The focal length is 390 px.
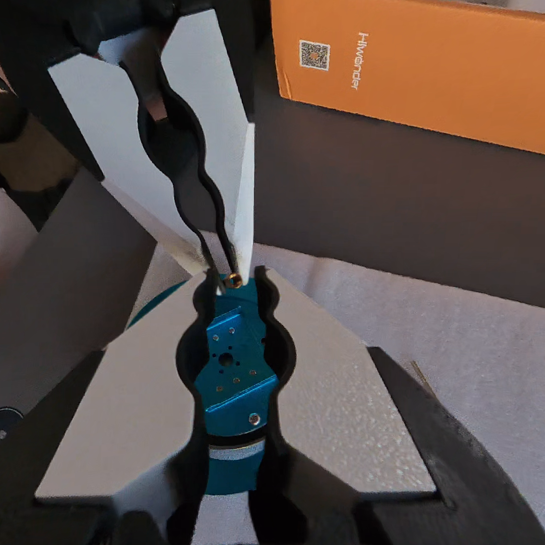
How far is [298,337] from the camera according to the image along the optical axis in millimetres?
99

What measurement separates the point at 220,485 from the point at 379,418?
0.460ft

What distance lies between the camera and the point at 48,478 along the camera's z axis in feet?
0.197

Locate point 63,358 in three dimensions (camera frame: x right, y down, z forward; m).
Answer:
(-0.143, 0.059, 0.248)

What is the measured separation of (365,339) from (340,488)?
0.592 ft

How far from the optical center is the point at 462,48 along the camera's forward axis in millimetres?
228

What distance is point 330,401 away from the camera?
8.0 cm

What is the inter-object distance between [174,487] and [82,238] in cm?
25.6

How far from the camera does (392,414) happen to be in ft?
0.255

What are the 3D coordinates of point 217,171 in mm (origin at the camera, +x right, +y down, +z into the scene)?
(-22, -38, 154)

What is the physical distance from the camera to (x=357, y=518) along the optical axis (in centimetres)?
6.1

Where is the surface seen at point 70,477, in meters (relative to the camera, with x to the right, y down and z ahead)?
(-0.035, 0.035, 0.061)

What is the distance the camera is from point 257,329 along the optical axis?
22.2cm

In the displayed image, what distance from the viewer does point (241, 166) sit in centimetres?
15.6

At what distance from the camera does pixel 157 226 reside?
0.152m
